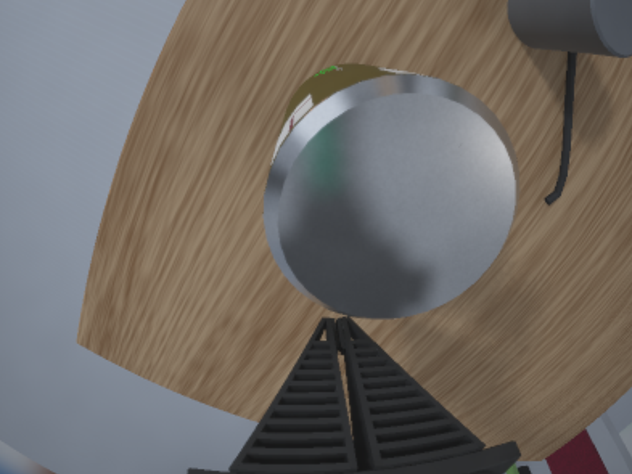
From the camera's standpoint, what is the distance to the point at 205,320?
249 millimetres

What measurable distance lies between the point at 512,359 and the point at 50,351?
187.4 centimetres

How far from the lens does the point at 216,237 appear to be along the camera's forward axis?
214mm

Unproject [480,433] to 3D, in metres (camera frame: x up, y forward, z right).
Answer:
(-0.252, 0.367, 0.209)

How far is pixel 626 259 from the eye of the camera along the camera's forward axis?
0.807ft

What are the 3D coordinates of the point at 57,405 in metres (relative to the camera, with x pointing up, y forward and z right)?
(-1.121, 1.610, -1.580)

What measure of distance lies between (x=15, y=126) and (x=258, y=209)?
1.17m

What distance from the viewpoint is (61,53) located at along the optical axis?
2.362ft

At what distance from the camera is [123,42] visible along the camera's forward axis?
730mm

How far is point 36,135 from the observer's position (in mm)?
833

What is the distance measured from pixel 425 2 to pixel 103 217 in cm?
23.7

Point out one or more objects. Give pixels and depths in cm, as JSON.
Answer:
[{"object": "cylinder", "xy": [579, 12], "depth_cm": 9.7}, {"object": "can", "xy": [388, 192], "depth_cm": 8.4}]

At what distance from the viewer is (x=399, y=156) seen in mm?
80

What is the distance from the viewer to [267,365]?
0.28 metres
